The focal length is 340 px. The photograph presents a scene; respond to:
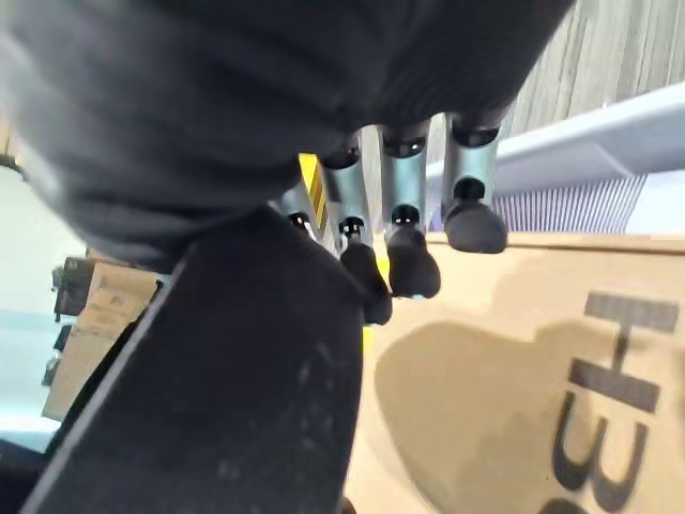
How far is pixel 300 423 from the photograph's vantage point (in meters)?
0.067

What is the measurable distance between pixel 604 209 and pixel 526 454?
0.708 ft

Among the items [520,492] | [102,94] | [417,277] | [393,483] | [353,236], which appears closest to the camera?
[102,94]

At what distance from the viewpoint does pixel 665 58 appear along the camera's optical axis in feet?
2.236

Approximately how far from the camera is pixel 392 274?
0.115 meters

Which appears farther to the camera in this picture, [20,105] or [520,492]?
[520,492]

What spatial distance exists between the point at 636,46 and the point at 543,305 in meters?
0.934

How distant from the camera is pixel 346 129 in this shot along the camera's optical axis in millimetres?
74

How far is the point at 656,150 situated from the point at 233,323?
1.059 feet

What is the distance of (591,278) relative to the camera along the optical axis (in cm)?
18.2

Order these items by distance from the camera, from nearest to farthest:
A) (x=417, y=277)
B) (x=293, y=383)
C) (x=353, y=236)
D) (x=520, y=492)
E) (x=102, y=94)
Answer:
(x=102, y=94)
(x=293, y=383)
(x=417, y=277)
(x=353, y=236)
(x=520, y=492)

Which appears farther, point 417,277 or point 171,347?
point 417,277

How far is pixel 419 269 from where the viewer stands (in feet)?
0.367

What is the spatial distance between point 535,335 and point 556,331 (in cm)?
1.1

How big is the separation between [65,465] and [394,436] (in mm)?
272

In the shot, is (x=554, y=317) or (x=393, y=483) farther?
(x=393, y=483)

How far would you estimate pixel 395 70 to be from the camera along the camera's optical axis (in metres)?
0.068

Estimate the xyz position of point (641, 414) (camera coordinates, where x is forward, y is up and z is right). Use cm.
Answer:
(15.5, -6.6, 14.6)

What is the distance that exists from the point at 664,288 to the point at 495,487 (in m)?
0.141

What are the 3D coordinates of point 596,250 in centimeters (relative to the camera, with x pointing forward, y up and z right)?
(18.3, 1.2, 14.6)

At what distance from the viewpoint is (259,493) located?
61mm

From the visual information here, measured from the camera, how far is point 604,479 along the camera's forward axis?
0.527ft

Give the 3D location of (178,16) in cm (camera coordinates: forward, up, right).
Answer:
(4.3, 3.2, -1.9)
